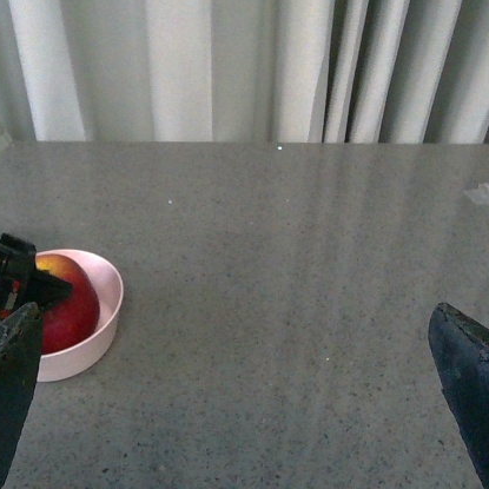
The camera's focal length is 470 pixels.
gripper lateral delta to the bowl at (64, 364): left by 10 cm
in-hand camera vertical offset from the tool axis to the apple at (70, 323): down by 18 cm
gripper lateral delta to the apple at (70, 323): left by 10 cm
